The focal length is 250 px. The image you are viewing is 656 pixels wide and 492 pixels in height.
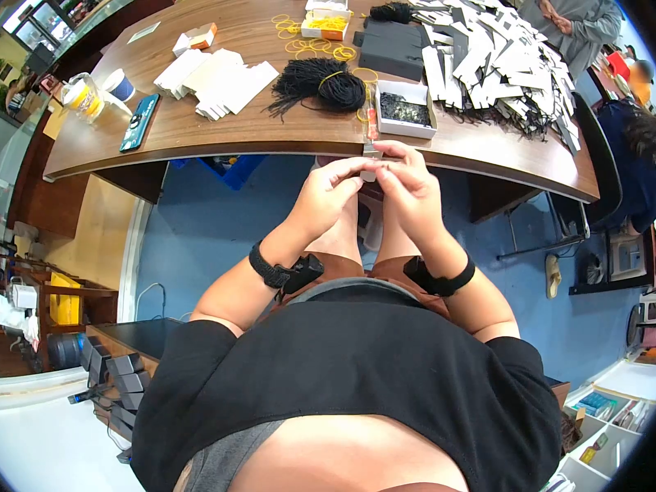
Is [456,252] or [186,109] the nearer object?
[456,252]

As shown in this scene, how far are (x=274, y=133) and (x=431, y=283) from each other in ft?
1.137

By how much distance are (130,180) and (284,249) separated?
1.258m

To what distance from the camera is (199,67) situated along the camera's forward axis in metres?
0.399

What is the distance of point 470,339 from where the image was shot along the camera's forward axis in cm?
22.6

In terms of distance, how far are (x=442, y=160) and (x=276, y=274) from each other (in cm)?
33.4

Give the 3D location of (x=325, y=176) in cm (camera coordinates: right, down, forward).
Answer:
(-0.2, -8.1, 29.0)

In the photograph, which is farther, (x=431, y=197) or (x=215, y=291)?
(x=215, y=291)

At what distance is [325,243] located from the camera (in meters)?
0.501

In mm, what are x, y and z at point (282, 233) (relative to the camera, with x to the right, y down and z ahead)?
(-55, -15, 301)

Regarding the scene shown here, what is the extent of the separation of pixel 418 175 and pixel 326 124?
20.4cm

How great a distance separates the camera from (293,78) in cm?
38.0

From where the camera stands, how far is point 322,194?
28.1 centimetres

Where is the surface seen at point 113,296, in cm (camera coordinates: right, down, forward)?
(-121.3, 30.2, 103.7)

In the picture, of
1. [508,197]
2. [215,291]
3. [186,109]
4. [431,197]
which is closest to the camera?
[431,197]

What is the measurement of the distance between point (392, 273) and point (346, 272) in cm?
9.5

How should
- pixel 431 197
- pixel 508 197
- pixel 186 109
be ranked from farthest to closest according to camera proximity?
pixel 508 197 > pixel 186 109 > pixel 431 197

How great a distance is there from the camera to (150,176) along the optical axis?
3.441 feet

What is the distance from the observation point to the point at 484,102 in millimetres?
354

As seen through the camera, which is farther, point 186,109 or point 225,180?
point 225,180

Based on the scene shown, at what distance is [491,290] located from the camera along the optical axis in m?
0.317

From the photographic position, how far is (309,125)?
39.4 cm

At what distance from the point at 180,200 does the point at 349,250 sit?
3.395 feet
